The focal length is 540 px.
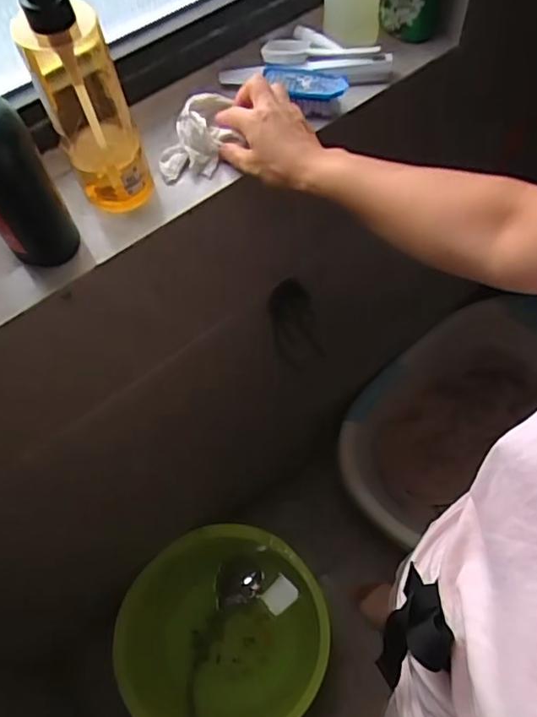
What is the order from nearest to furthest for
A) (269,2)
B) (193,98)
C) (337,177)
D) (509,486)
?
(509,486) < (337,177) < (193,98) < (269,2)

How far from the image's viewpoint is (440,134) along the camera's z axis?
746 millimetres

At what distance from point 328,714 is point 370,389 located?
2.464 feet

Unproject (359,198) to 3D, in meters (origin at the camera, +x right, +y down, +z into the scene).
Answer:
(0.083, -0.130, 0.499)

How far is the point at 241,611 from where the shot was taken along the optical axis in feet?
3.948

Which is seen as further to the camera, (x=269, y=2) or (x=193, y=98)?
(x=269, y=2)

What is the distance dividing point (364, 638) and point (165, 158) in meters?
1.059

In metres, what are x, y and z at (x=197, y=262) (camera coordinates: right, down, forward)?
(-0.078, -0.098, 0.665)

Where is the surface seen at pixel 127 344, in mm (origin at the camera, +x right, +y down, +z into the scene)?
(-162, -3, 665)

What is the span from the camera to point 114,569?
3.766ft

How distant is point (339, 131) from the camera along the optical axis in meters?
0.671

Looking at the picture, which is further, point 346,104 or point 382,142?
point 382,142

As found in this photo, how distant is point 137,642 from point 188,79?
3.477 feet

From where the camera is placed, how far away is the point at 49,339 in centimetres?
57.7

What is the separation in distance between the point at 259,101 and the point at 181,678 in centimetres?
112.2

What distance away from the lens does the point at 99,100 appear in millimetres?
568

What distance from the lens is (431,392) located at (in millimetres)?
1453

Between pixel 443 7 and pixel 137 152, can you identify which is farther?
pixel 443 7

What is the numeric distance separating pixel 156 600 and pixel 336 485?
19.40 inches

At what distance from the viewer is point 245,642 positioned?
46.17 inches

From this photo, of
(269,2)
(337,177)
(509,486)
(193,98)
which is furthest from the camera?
(269,2)

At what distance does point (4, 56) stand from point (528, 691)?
2.070 ft

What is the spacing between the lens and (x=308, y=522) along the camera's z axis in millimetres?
1250
